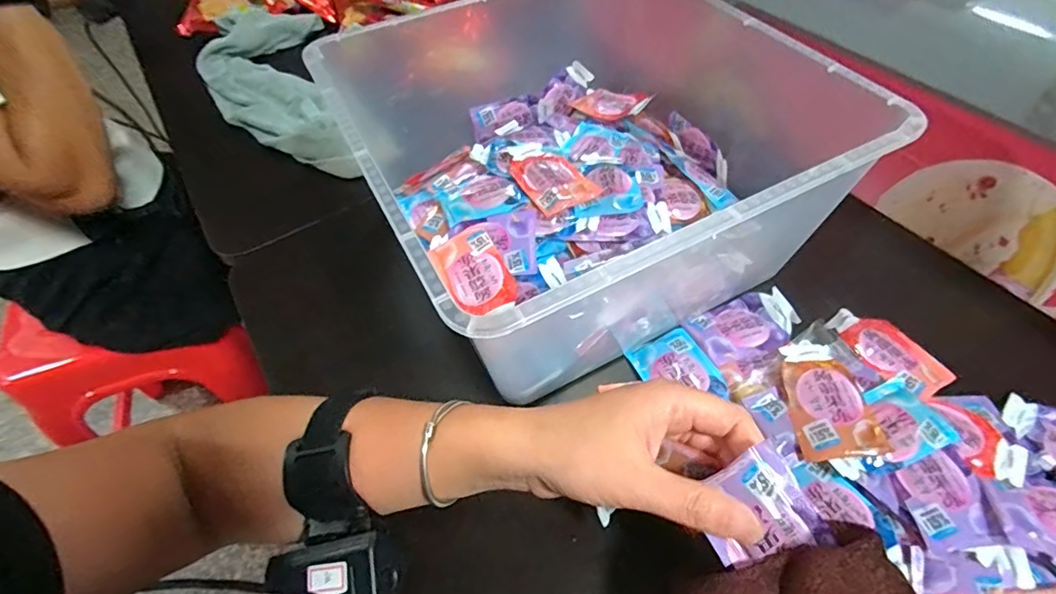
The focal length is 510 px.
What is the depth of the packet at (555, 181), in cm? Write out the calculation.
Opposite edges: (509, 164), (602, 193)
Real size ≈ 7.5 cm
Size in pixels = √((602 - 509)² + (193 - 164)²) = 97 px
Distance = focal length × real size / size in pixels = 510 × 7.5 / 97 = 39.4 cm
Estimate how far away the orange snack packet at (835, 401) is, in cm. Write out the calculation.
Opposite edges: (793, 343), (850, 457)
Real size ≈ 8.2 cm
Size in pixels = √((850 - 793)² + (457 - 343)²) = 127 px
Distance = focal length × real size / size in pixels = 510 × 8.2 / 127 = 32.9 cm
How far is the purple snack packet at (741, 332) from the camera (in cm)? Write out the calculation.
Opposite edges: (703, 350), (794, 308)
Real size ≈ 7.3 cm
Size in pixels = √((794 - 703)² + (350 - 308)²) = 100 px
Distance = focal length × real size / size in pixels = 510 × 7.3 / 100 = 37.2 cm
